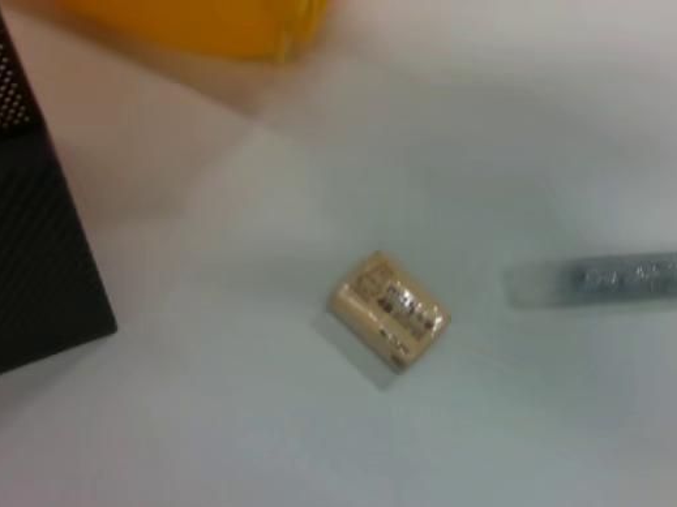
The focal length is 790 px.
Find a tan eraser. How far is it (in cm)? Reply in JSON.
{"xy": [381, 303], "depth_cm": 23.9}
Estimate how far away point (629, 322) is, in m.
0.27
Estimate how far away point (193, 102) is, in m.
0.26
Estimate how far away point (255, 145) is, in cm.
26.2
